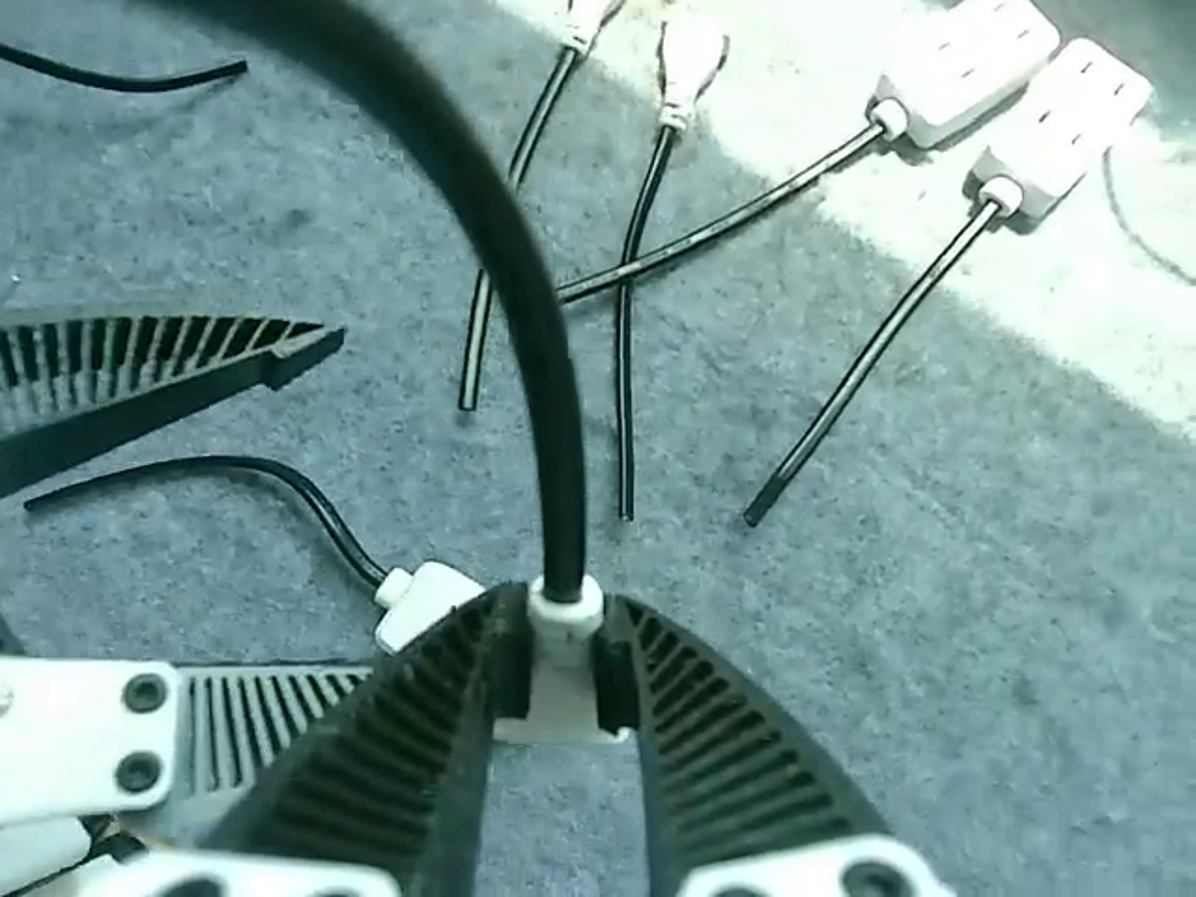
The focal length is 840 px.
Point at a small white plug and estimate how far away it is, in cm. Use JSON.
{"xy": [696, 45], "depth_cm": 27.5}
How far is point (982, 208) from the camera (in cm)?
26.5
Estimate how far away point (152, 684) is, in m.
0.126
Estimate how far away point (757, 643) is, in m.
0.249
